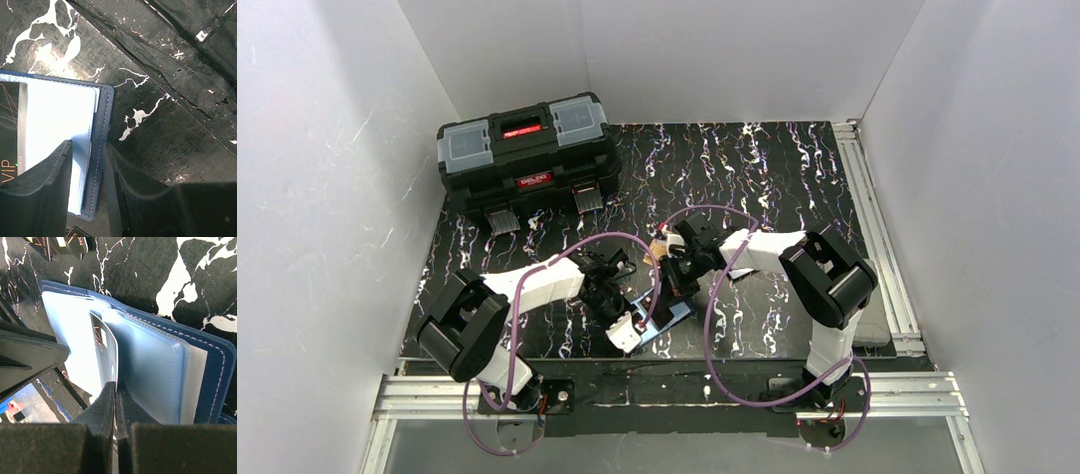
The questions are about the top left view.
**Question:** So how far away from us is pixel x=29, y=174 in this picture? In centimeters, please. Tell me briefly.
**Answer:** Somewhere near 8.2 cm.

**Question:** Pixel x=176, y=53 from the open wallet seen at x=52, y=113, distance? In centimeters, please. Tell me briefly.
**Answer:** ~9.2 cm

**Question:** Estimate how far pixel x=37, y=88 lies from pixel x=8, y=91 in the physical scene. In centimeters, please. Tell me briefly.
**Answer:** I get 2.1 cm.

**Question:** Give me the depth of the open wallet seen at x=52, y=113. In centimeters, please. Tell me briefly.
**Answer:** The depth is 14.7 cm.

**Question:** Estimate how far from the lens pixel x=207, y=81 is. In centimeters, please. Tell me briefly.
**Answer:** 14.8 cm or so.

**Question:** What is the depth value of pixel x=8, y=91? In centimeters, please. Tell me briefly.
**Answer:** That's 14.2 cm.

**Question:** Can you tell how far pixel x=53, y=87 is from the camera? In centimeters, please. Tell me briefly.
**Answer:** 14.3 cm, roughly.

